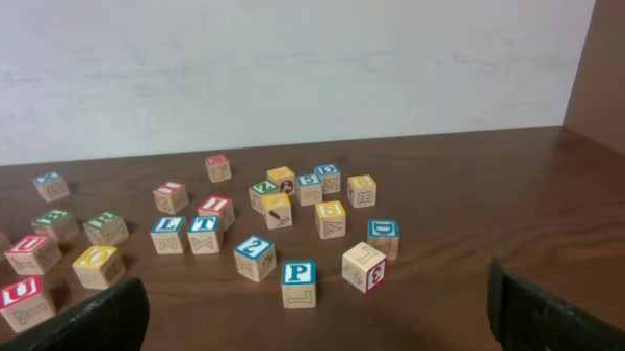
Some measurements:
If the red-faced cube @ (x=34, y=254) started tipping sideways toward the pale wooden cube @ (x=254, y=253), which side of the red-faced cube @ (x=34, y=254), left or right as the camera sees it, would need a brace?
Answer:
Right.
If the red-faced cube @ (x=34, y=254) were dragged vertically to the bottom of the photo, would the bottom-right quarter contain it?
Answer:
No.
